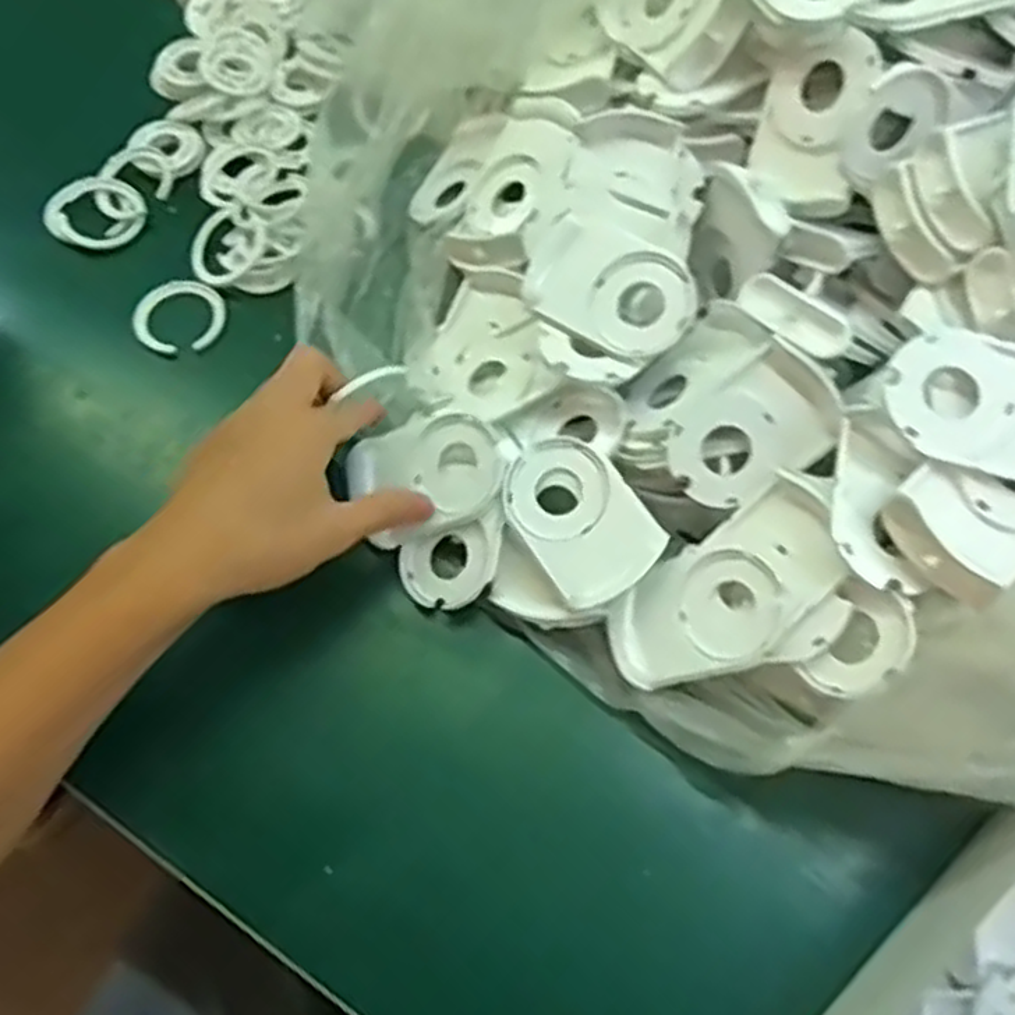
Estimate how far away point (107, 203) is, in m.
0.580
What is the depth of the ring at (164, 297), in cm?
55.3
